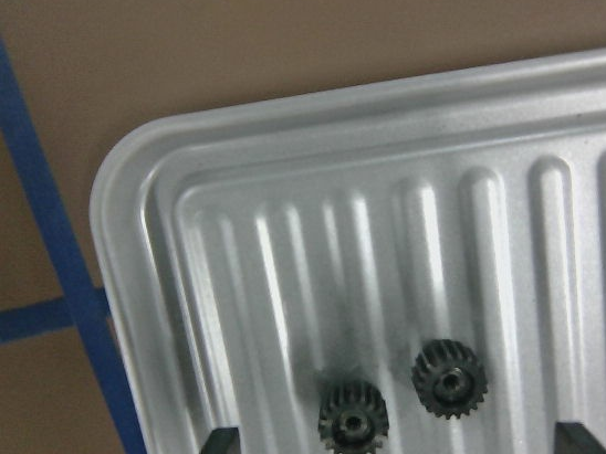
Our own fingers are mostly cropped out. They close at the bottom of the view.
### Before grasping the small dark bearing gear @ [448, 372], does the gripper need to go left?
Nope

